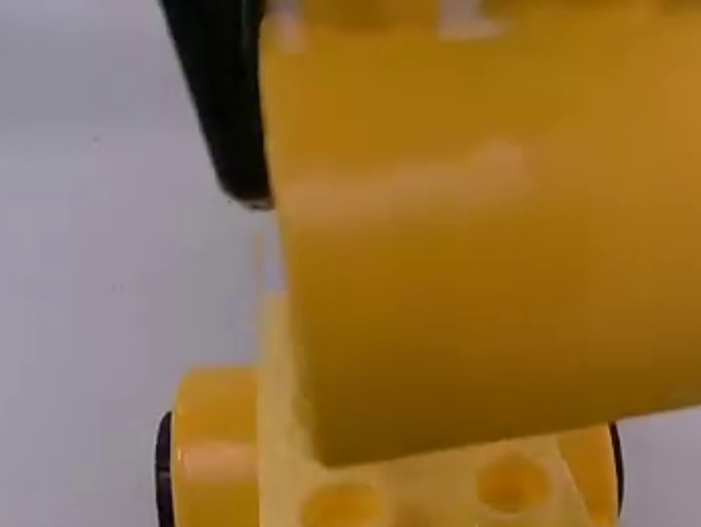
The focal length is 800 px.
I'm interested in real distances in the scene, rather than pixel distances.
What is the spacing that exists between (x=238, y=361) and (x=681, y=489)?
0.085 m

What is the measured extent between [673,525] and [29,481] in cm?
10.5

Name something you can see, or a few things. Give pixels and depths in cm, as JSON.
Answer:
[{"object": "single brick", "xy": [541, 228], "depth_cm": 4.7}]

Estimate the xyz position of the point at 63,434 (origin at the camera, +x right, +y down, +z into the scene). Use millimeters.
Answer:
(-49, 30, 143)

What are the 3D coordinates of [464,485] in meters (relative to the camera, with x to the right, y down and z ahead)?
(0.012, 0.022, 0.078)

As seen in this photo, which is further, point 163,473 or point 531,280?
point 163,473

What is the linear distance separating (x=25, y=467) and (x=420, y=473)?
0.084m

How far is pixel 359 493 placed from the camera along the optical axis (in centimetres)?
7.6

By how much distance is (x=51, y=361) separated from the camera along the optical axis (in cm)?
15.8

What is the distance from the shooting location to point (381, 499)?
74 mm

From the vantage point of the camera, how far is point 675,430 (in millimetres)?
136

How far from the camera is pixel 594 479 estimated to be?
9.6 cm

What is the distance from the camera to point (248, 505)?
0.313ft

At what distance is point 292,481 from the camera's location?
8.1 cm

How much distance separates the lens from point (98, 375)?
0.154 m

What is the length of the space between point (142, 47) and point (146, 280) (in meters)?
0.134

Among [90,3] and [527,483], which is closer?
[527,483]

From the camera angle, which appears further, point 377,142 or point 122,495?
point 122,495
